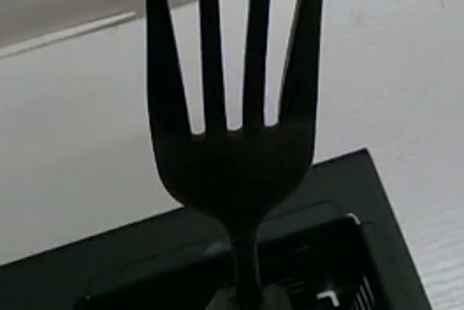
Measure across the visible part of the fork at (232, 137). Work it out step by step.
Real size ≈ 2.9 cm
Edges: (152, 137), (313, 137)
Size in the image = 313 − 152 = 161 px
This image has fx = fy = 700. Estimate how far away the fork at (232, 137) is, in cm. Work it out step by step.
Distance = focal length × real size / size in the image = 700 × 2.9 / 161 = 12.6 cm
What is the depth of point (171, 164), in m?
0.125
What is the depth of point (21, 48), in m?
0.344
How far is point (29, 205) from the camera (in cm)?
32.0
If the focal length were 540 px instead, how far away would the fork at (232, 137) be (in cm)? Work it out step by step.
Distance = focal length × real size / size in the image = 540 × 2.9 / 161 = 9.7 cm
